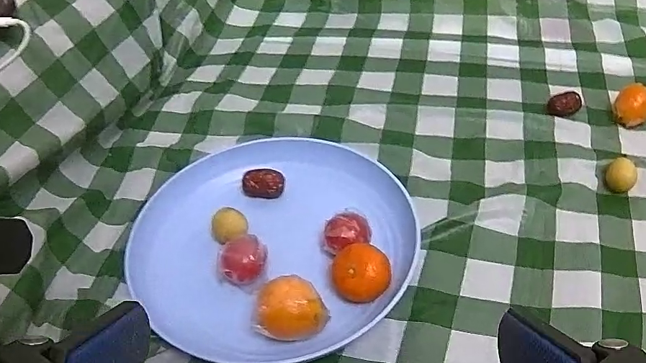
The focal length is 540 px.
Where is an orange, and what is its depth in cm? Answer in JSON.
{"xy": [363, 274], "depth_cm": 31.6}
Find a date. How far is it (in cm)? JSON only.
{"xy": [258, 183], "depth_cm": 39.9}
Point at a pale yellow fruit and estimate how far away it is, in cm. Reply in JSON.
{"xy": [227, 225], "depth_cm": 36.6}
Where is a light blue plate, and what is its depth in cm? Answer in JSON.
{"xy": [199, 312], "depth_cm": 33.3}
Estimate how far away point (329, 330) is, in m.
0.311
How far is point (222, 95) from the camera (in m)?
0.507
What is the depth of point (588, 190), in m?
0.377
